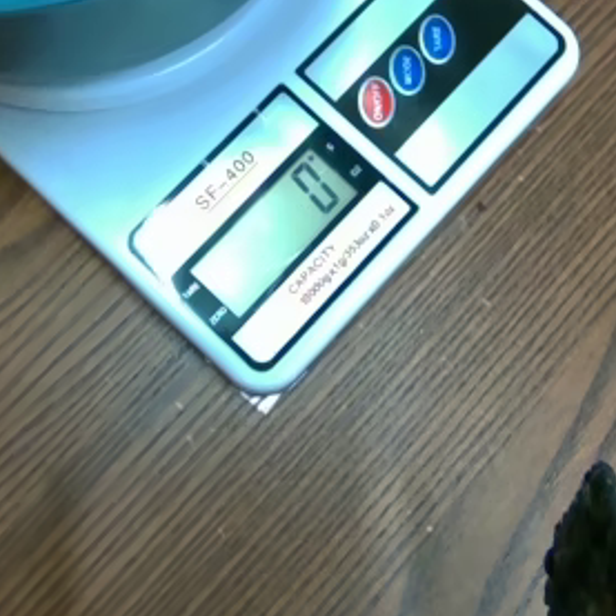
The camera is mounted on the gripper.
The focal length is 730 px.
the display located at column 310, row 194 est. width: 0.8 inches
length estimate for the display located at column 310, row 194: 2.0 inches
